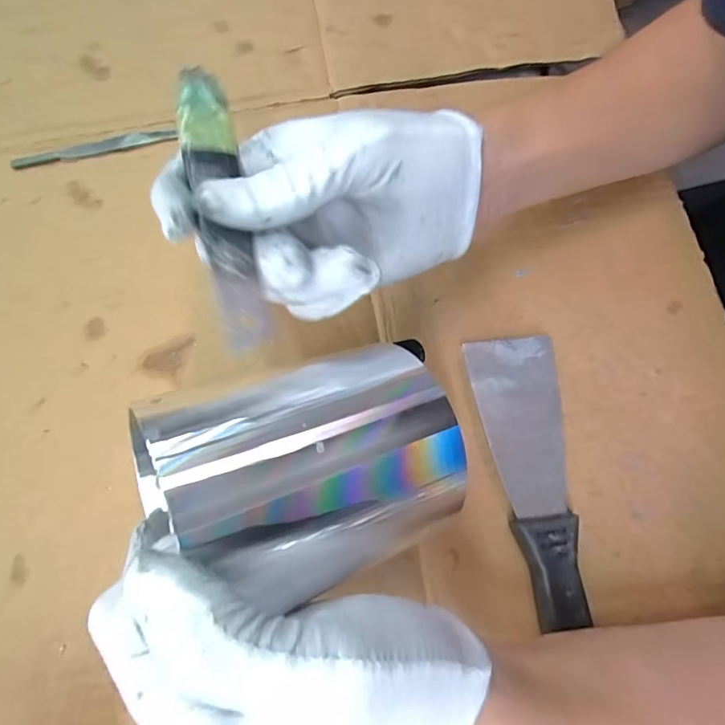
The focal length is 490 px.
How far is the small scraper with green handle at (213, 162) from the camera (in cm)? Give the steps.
Opposite edges: (193, 66), (247, 349)
True size: about 10.9 cm
Size in pixels = sqrt((247 - 193)^2 + (349 - 66)^2) = 288 px
Depth = focal length * true size / size in pixels = 490 * 10.9 / 288 = 18.5 cm
